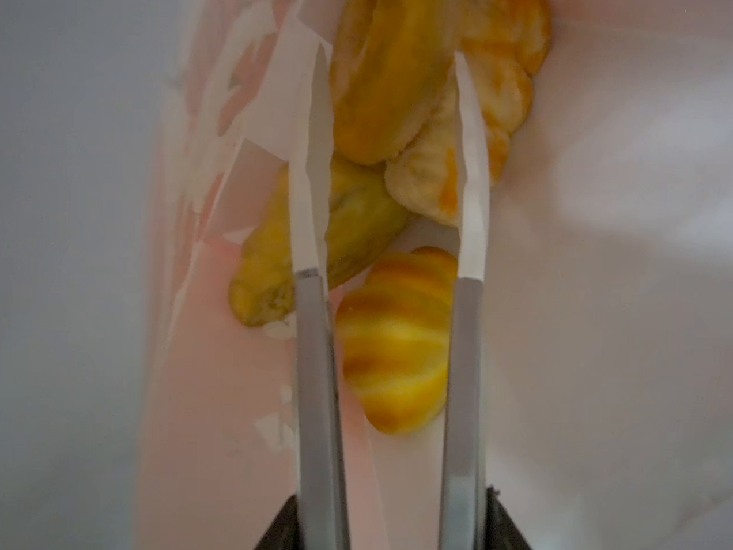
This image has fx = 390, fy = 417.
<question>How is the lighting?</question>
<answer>Dim and soft</answer>
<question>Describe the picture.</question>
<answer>Two gripper fingers reach over several yellow-brown pieces that look like toy bread, lying on a pale surface with pink to the left.</answer>
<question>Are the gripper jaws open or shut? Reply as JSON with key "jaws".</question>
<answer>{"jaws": "open"}</answer>
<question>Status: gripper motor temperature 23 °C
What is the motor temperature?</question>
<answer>The gripper motor temperature is 23 °C.</answer>
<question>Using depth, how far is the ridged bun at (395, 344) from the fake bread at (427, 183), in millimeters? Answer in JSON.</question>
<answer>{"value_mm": 66}</answer>
